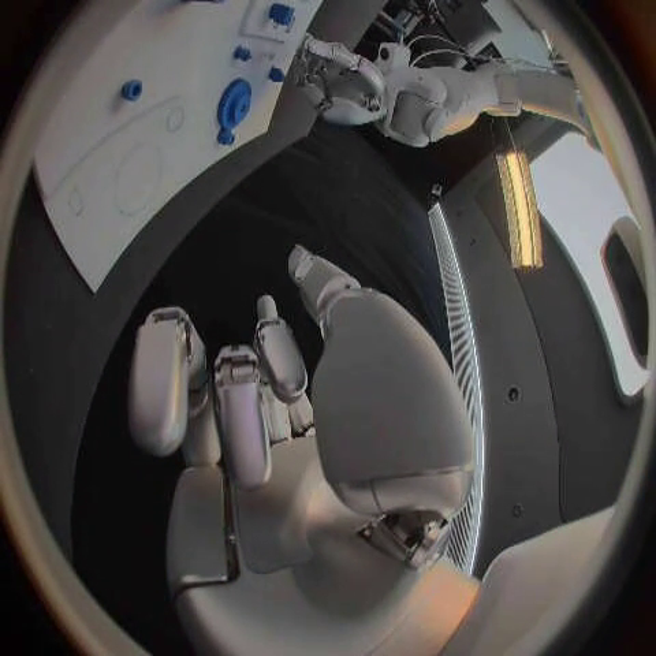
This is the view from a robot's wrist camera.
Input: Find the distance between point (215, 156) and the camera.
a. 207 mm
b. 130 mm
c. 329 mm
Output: a
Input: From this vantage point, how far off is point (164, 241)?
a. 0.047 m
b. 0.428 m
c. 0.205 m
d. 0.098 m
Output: c
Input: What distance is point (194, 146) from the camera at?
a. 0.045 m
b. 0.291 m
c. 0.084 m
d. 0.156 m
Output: d
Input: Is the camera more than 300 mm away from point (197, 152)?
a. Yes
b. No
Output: b
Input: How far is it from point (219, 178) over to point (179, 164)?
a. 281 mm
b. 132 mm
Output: b
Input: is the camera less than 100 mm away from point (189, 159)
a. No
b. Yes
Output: a
